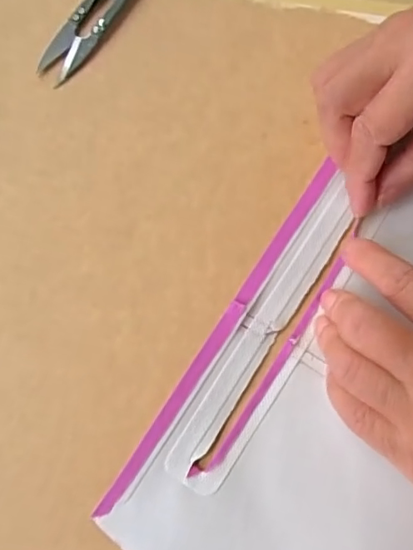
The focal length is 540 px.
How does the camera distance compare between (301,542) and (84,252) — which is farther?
(84,252)

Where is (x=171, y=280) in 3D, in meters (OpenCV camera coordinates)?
(-0.018, 0.003, 0.291)

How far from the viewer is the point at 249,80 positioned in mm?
304

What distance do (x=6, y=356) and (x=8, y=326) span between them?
0.016 metres

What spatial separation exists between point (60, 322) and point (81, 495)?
88 millimetres

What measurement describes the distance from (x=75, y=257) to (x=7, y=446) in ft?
0.334

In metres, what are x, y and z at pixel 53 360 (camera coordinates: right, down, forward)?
(-0.078, 0.044, 0.293)

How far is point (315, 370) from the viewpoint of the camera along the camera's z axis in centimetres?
27.1

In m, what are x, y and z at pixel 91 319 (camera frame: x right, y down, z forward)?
(-0.060, 0.024, 0.294)

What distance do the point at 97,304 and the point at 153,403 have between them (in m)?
0.061

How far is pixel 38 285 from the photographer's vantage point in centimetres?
29.9

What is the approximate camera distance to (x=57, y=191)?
0.304 meters

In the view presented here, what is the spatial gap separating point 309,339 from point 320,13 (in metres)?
0.187

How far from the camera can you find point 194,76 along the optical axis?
308 mm

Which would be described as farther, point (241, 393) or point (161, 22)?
point (161, 22)

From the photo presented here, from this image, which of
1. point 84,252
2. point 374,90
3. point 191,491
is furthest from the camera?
point 84,252

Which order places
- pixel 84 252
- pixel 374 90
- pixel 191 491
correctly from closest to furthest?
1. pixel 374 90
2. pixel 191 491
3. pixel 84 252

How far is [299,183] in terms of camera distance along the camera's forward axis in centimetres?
29.3

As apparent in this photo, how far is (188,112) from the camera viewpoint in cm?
30.4

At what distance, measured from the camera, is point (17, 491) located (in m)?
0.285

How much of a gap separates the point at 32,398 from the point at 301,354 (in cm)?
14.1

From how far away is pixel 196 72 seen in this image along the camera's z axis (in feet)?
1.012

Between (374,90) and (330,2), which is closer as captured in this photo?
(374,90)
